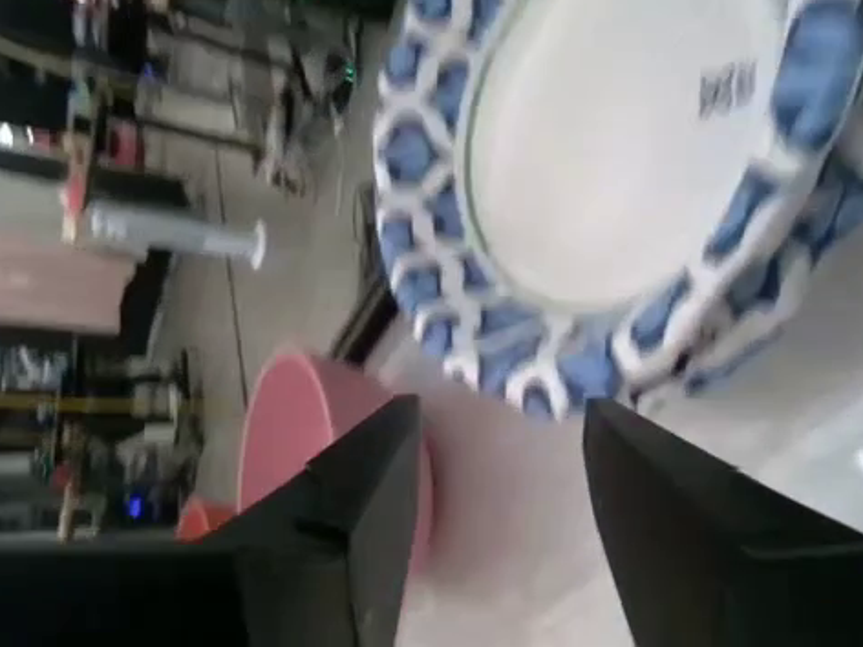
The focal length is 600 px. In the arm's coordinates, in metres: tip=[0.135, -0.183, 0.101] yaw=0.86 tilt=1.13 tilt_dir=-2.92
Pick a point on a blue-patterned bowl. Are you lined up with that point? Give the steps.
Blue-patterned bowl: at (849, 37)
Going straight down, the gripper lands at: (768, 437)
Offset right in the image: about 0.048 m
Offset up in the image: about 0.067 m
Image right, in the arm's axes = (cos(yaw), sin(yaw)) = (cos(0.86), sin(0.86)) = (0.652, 0.758)
Image up, in the arm's axes = (-sin(yaw), cos(yaw)) = (-0.758, 0.652)
Move = offset right * image right + offset up * image up = 0.048 * (0.652, 0.758) + 0.067 * (-0.758, 0.652) = (-0.019, 0.080) m
Target = tip + move = (0.135, -0.183) + (-0.019, 0.080) = (0.116, -0.103) m
Length of the move = sqrt((-0.019)^2 + 0.080^2) = 0.082 m
Lined up (within 0.02 m)? 0.082 >= 0.02, so no
